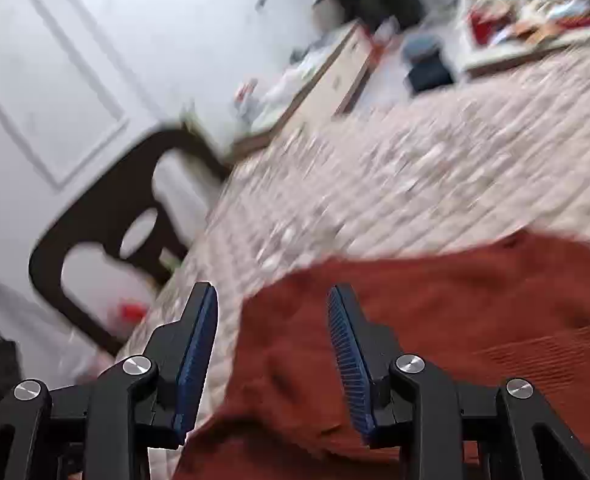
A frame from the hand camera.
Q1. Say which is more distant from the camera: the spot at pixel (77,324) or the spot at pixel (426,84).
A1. the spot at pixel (426,84)

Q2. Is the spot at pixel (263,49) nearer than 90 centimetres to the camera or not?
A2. no

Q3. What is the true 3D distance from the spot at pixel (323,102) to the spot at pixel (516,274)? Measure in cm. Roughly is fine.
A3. 213 centimetres

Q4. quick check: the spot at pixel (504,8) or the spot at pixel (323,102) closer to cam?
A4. the spot at pixel (504,8)

